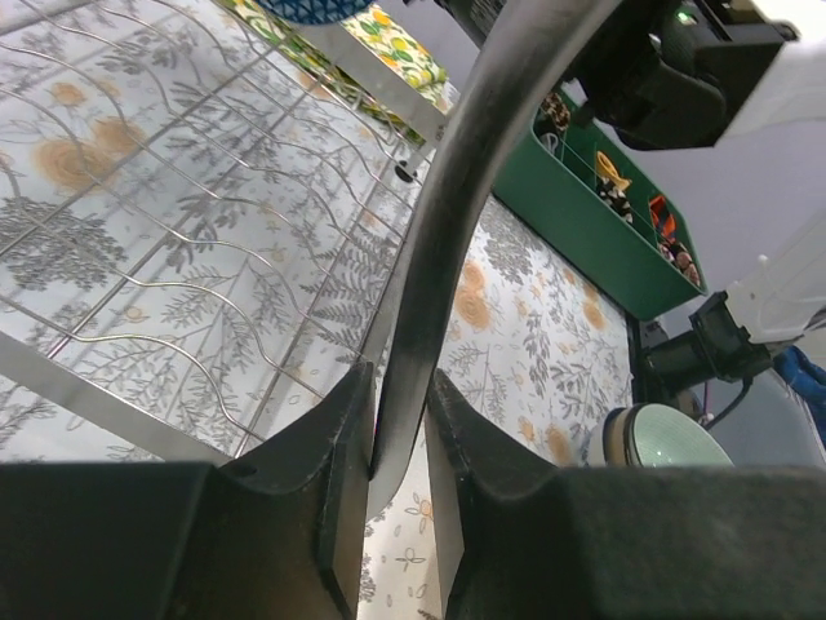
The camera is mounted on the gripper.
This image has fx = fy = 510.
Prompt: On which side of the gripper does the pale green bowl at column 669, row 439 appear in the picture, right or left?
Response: Right.

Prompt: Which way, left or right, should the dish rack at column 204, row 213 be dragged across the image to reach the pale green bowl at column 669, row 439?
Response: Right.

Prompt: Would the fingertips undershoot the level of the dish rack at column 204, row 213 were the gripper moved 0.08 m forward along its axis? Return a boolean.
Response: True

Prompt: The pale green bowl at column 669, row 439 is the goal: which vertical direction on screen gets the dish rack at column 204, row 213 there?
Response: Down.

